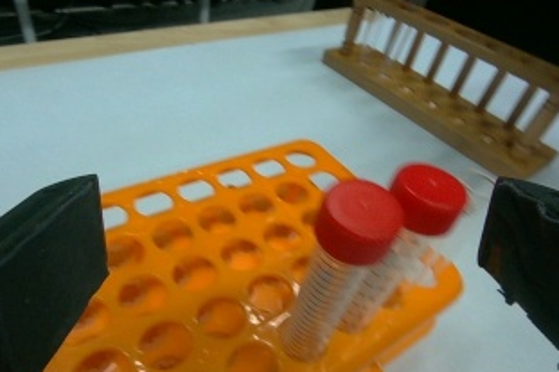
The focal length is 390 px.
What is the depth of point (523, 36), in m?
0.91
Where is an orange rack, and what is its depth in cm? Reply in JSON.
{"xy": [211, 241], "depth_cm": 17.4}
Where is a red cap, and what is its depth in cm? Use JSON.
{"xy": [360, 216], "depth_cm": 9.4}
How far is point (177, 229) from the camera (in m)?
0.18
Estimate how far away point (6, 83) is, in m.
0.34
